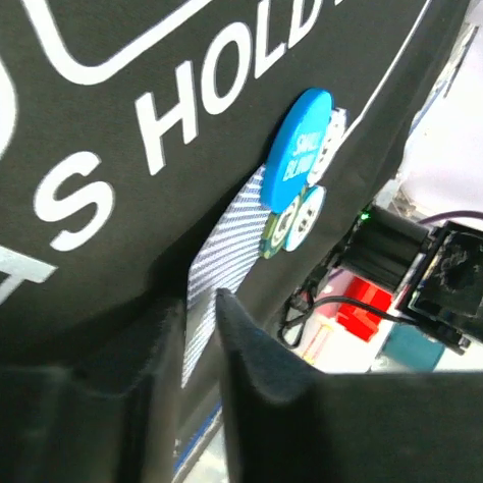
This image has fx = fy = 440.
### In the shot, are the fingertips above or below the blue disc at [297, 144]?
below

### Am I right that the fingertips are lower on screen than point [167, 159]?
yes

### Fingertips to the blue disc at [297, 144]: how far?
about 65 millimetres

